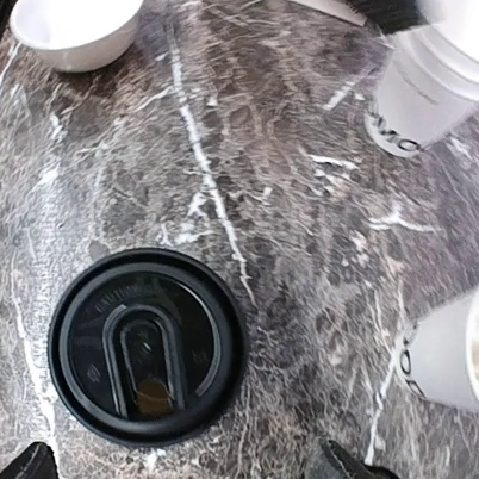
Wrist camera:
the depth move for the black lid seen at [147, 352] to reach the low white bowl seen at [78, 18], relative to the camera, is farther
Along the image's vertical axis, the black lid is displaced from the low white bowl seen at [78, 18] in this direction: down.
